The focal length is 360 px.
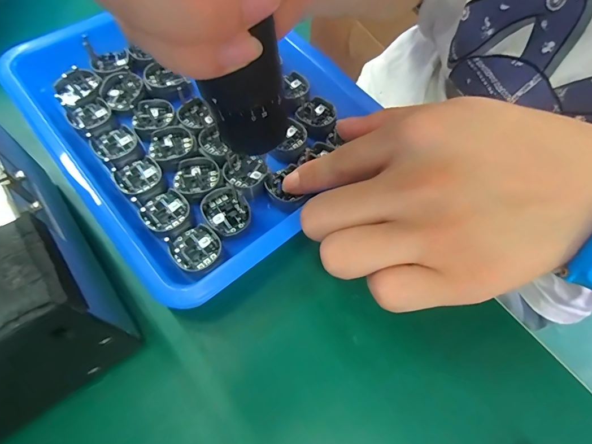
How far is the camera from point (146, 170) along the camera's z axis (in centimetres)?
22.2

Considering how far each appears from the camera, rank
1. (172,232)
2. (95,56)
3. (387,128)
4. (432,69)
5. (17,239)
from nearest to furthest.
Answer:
(17,239)
(387,128)
(172,232)
(95,56)
(432,69)

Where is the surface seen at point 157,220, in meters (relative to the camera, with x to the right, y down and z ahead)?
(-0.076, -0.001, 0.208)

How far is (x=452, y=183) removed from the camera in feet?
0.439

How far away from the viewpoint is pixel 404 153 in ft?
0.475

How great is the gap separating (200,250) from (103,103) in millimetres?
126

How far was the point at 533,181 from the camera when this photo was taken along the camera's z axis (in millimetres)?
128

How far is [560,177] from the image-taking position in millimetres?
126

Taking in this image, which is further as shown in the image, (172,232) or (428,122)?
(172,232)

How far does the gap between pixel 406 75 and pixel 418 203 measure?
0.913 feet

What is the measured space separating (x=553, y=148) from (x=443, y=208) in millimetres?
49

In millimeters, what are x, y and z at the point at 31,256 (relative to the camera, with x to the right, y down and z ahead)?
(-84, 11, 123)

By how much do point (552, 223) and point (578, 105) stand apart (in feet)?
0.466

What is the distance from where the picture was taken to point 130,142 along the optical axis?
0.763 feet

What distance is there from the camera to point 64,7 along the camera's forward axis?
1.309 feet

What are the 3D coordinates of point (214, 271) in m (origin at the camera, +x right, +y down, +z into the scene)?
(-0.039, 0.024, 0.180)

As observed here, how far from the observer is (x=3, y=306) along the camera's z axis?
115 mm

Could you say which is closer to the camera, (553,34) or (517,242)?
(517,242)

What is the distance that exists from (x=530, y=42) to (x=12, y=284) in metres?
0.296

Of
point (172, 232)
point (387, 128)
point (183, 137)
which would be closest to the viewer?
point (387, 128)

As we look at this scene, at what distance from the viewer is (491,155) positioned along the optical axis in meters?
0.134

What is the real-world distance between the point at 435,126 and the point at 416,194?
0.095ft

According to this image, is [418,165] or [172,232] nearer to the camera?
[418,165]
